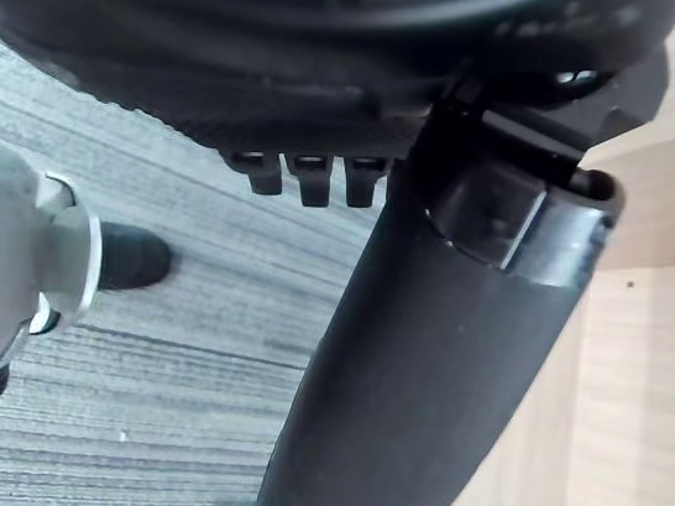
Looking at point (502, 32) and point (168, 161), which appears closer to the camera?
point (502, 32)

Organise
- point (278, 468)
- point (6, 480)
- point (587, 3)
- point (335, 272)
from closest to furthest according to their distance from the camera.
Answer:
1. point (587, 3)
2. point (278, 468)
3. point (6, 480)
4. point (335, 272)

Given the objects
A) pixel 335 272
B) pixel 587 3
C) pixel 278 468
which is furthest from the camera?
pixel 335 272

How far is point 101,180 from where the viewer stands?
1.390 feet

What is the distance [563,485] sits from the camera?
1.984 ft

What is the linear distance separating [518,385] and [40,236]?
182 mm

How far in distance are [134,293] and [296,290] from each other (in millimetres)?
183

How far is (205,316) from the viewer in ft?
1.488

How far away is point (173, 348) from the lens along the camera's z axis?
436 mm

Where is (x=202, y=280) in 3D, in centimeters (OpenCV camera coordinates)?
(-16.0, 3.3, 45.6)

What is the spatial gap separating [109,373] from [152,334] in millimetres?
53

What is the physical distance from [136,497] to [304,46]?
505 millimetres

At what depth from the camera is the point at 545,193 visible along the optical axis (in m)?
0.043

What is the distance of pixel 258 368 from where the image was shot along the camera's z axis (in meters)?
0.473

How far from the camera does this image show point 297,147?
87 mm

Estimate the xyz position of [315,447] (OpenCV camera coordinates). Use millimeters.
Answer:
(-4, 32, 61)

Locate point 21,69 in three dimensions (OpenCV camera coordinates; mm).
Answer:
(-320, -186, 403)

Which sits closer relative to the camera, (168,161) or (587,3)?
(587,3)

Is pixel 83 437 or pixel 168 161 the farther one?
pixel 168 161

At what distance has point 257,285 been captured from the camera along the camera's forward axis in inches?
19.00

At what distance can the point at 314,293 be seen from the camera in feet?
1.691

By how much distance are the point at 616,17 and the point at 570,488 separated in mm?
792

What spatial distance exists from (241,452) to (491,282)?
49.1cm
